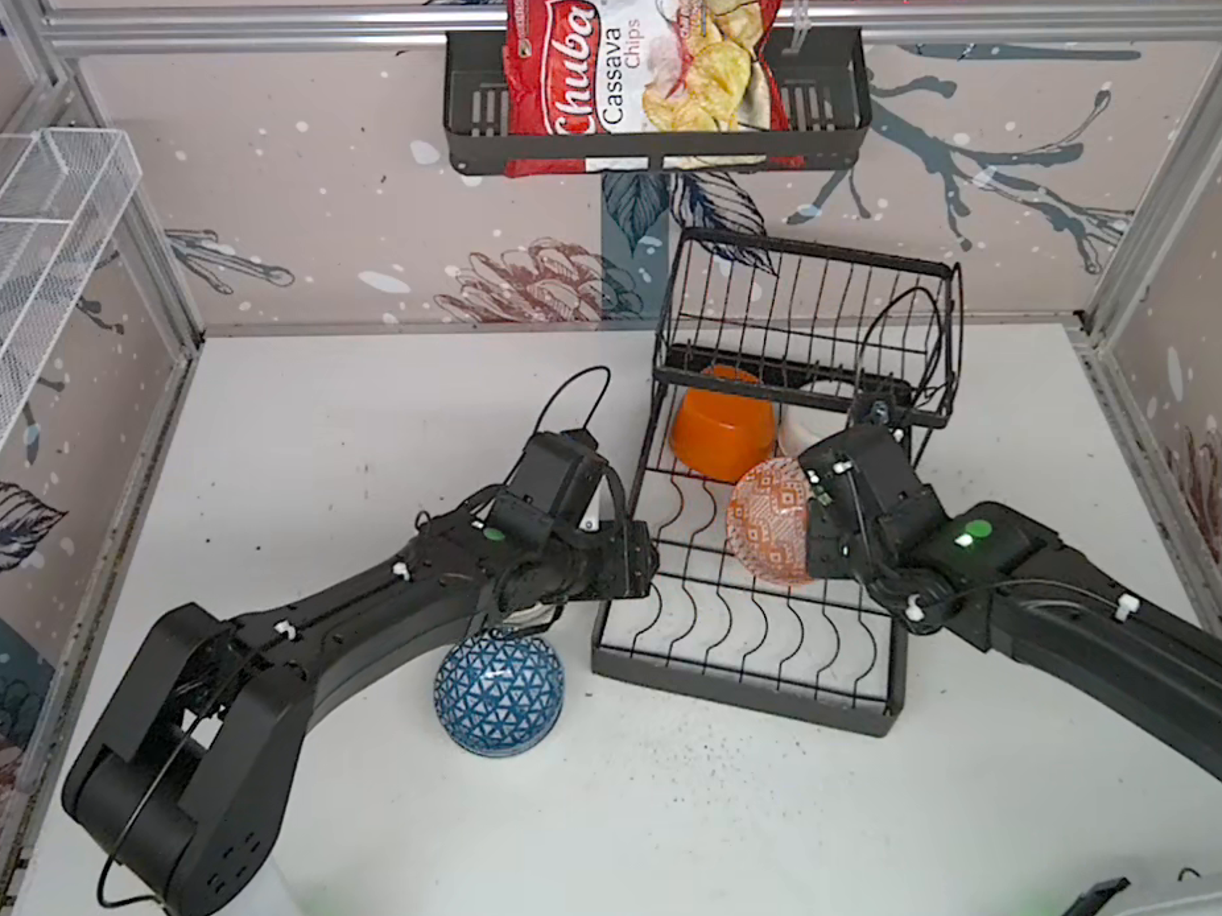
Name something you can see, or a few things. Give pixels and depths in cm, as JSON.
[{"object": "red cassava chips bag", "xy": [583, 57], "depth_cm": 87.9}]
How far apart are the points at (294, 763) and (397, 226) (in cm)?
80.5
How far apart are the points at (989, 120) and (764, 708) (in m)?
0.681
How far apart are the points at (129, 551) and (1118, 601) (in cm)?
97.8
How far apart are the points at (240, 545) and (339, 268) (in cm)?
37.3
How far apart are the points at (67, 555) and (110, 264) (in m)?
0.337
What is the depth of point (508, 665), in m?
0.896
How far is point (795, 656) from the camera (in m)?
0.919
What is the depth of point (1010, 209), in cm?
115.4
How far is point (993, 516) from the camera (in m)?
0.596
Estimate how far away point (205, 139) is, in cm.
107.2
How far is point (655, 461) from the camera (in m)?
1.073
